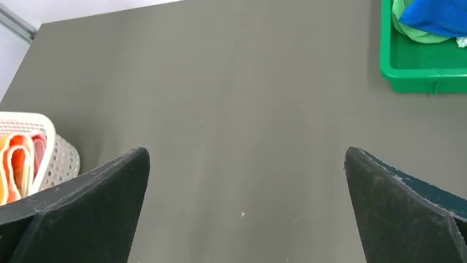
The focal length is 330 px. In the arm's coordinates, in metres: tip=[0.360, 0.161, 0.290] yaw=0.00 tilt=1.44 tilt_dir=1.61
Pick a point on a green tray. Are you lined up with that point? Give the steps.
Green tray: at (423, 71)
Where the gripper would land if lowered straight down: (325, 250)
Offset right in the image ≈ 0.137 m
Offset up in the image ≈ 0.166 m
Image right, in the arm's axes = (cos(yaw), sin(yaw)) = (cos(0.00), sin(0.00)) = (1.000, 0.000)
Image up, in the arm's axes = (-sin(yaw), cos(yaw)) = (0.000, 1.000)
Move = offset right × image right + offset up × image up = 0.137 × (1.000, 0.000) + 0.166 × (0.000, 1.000) = (0.137, 0.166) m
Target = tip + move = (0.360, 0.161) + (0.137, 0.166) = (0.497, 0.327) m
Length of the move = √(0.137² + 0.166²) = 0.215 m
Lined up (within 0.02 m)? 0.215 ≥ 0.02, so no
